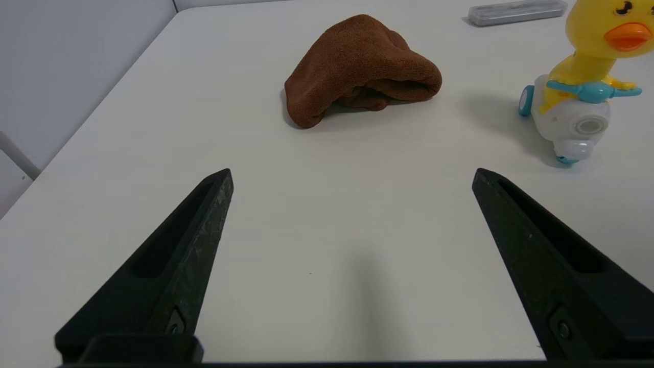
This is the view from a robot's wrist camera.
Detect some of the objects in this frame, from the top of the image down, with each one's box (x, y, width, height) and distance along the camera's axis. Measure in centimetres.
- yellow duck toy: [539, 0, 115, 114], 19.9 cm
- brown cloth: [285, 15, 157, 113], 26.4 cm

